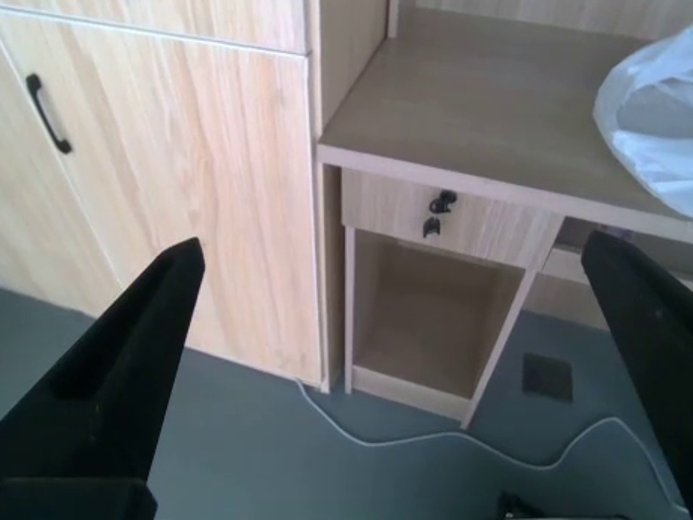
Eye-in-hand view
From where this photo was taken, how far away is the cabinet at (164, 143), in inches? Approx. 26.8 in
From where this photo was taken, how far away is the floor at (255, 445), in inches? Approx. 39.9 in
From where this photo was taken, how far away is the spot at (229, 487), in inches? Approx. 37.9 in
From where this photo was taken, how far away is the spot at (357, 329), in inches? Approx. 37.3 in
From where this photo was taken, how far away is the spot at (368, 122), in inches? Approx. 25.3 in
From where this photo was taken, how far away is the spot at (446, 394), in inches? Approx. 38.7 in
